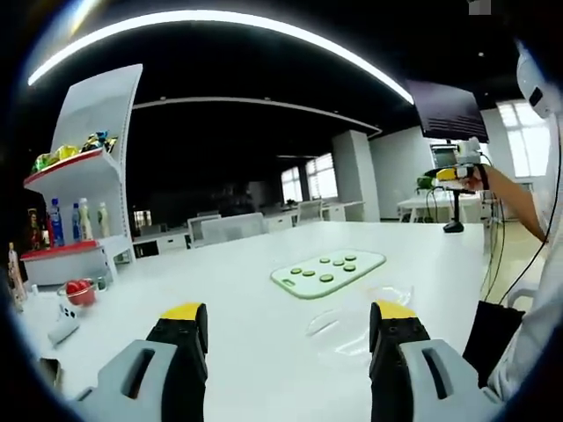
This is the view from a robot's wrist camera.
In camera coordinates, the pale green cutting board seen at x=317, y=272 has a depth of 451 millimetres.
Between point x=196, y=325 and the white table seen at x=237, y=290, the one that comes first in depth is point x=196, y=325.
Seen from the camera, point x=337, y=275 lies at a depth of 404 millimetres.
